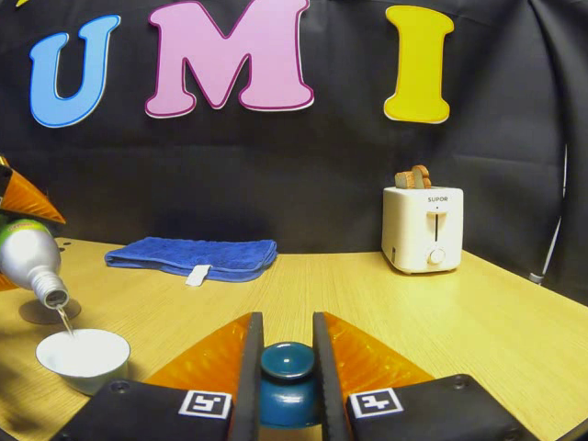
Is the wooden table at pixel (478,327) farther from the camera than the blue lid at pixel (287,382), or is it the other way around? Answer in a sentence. Comparing the blue lid at pixel (287,382) and the wooden table at pixel (478,327), the more distant object is the wooden table.
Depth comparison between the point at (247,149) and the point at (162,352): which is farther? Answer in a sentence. Between the point at (162,352) and the point at (247,149), the one that lies farther from the camera is the point at (247,149).
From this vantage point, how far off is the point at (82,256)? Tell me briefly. The point at (82,256) sits 60.6 centimetres from the camera.
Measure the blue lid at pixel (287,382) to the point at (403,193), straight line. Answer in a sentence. Between the blue lid at pixel (287,382) and the point at (403,193), the distance is 46.4 centimetres.
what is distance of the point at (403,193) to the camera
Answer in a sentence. The range from the camera to the point at (403,193) is 50.2 centimetres.
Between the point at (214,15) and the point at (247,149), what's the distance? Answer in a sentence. The actual distance between the point at (214,15) and the point at (247,149) is close to 37.2 centimetres.
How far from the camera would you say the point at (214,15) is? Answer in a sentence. Along the camera's viewing axis, the point at (214,15) is 48.8 centimetres out.
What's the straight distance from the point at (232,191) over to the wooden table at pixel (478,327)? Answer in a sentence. In the real scene, the point at (232,191) and the wooden table at pixel (478,327) are separated by 57.2 centimetres, point to point.
